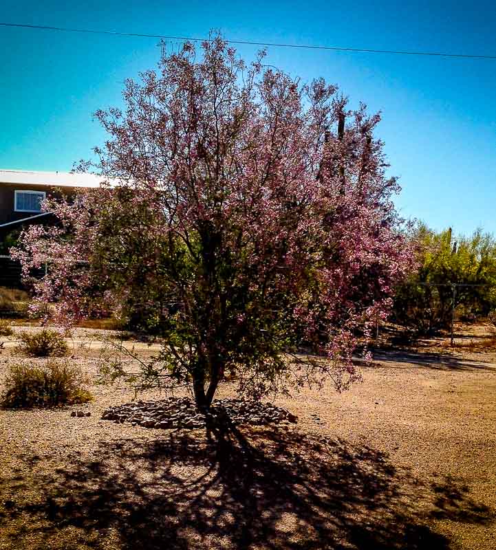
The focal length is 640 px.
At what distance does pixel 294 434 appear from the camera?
7.26 metres

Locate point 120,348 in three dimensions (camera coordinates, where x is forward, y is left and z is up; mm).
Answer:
(7031, 1390, -808)

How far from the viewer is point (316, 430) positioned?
24.6ft

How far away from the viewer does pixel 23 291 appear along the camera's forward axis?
898 inches

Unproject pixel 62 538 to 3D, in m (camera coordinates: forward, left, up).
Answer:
(4.22, 1.22, -1.73)

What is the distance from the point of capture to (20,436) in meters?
6.52

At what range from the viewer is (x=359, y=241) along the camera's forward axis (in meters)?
6.80

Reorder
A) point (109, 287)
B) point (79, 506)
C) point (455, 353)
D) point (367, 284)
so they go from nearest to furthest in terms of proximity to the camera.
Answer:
point (79, 506) < point (109, 287) < point (367, 284) < point (455, 353)

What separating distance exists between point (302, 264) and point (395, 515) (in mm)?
2452

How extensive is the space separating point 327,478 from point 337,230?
244 cm

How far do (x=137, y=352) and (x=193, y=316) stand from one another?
6686 mm

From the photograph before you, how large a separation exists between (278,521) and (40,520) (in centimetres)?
171

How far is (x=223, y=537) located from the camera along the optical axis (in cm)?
440

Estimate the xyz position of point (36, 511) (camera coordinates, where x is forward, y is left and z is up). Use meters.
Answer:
(4.66, 1.53, -1.71)

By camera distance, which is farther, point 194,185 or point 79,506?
point 194,185

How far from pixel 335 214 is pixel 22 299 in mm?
17397

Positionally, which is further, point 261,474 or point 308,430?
point 308,430

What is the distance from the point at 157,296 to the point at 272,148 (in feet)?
6.39

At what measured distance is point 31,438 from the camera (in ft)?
21.2

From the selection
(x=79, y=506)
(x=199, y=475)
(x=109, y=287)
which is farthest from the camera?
(x=109, y=287)

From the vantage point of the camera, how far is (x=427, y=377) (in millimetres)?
12305

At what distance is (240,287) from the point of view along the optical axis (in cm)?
671
